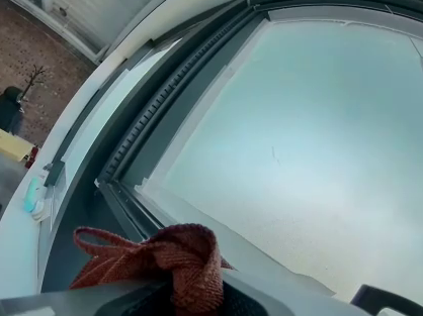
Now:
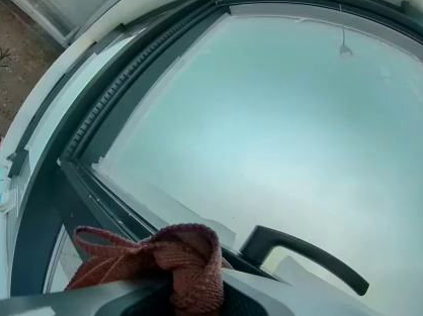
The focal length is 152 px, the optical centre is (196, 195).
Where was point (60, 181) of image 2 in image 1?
[98, 201]
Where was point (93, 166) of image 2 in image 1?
[136, 188]
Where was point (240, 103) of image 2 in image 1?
[314, 120]
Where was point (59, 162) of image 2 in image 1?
[97, 183]
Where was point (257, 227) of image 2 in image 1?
[366, 287]
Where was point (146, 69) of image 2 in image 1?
[191, 80]
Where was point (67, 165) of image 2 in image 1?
[106, 186]
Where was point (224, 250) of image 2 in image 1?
out of view
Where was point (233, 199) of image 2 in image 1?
[323, 244]
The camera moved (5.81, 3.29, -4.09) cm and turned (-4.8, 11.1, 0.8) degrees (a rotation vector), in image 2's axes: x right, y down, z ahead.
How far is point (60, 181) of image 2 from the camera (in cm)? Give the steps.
Same point in image 1: (98, 201)
Lens distortion: too large to triangulate
Estimated depth ~ 27.9 cm
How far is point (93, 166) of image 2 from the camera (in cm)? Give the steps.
Same point in image 1: (136, 188)
Lens distortion: too large to triangulate
Estimated depth ~ 32.3 cm
